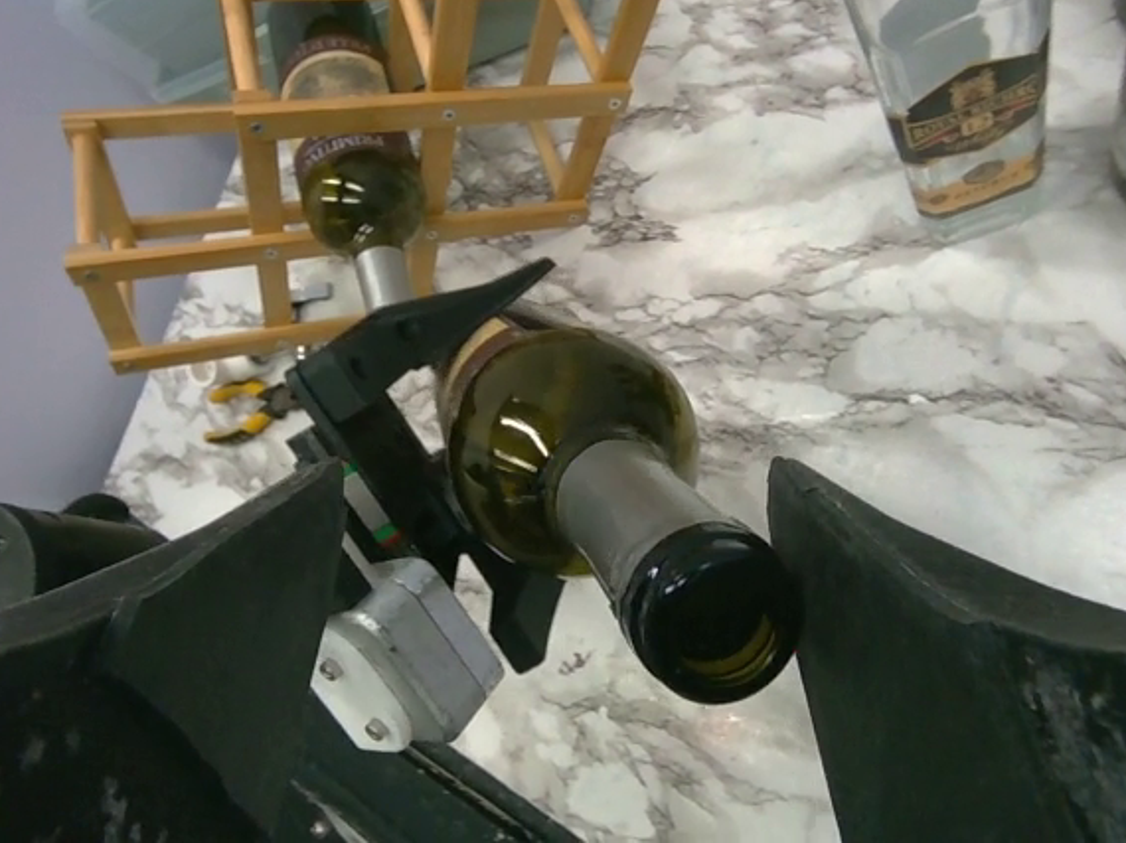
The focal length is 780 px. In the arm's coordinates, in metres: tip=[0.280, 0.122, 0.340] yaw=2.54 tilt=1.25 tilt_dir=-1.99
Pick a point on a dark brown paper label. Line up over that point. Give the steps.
Dark brown paper label: at (988, 97)
Where the gripper would land: (870, 579)
Error right in the picture ≈ 0.097 m
Error up in the picture ≈ 0.177 m
Picture right, in the arm's axes = (cos(yaw), sin(yaw)) = (cos(2.54), sin(2.54)) = (-0.824, 0.566)
Picture up, in the arm's axes = (-sin(yaw), cos(yaw)) = (-0.566, -0.824)
Move = error right * picture right + error up * picture up = 0.097 * (-0.824, 0.566) + 0.177 * (-0.566, -0.824) = (-0.180, -0.091) m
Goal = tip + move = (0.280, 0.122) + (-0.180, -0.091) = (0.100, 0.031) m
Length of the move = sqrt((-0.180)^2 + (-0.091)^2) = 0.202 m
Lined up to begin with (within 0.02 m)? 0.202 >= 0.02, so no
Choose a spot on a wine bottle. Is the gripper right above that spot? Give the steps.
Wine bottle: at (362, 186)
Where the gripper would land: (870, 579)
Error right in the picture ≈ -0.222 m
Error up in the picture ≈ 0.222 m
Picture right, in the arm's axes = (cos(yaw), sin(yaw)) = (cos(2.54), sin(2.54)) = (-0.824, 0.566)
Picture up, in the arm's axes = (-sin(yaw), cos(yaw)) = (-0.566, -0.824)
Move = error right * picture right + error up * picture up = -0.222 * (-0.824, 0.566) + 0.222 * (-0.566, -0.824) = (0.057, -0.309) m
Goal = tip + move = (0.280, 0.122) + (0.057, -0.309) = (0.337, -0.187) m
Length of the move = sqrt(0.057^2 + (-0.309)^2) = 0.314 m
Lined up (within 0.02 m)? 0.314 >= 0.02, so no
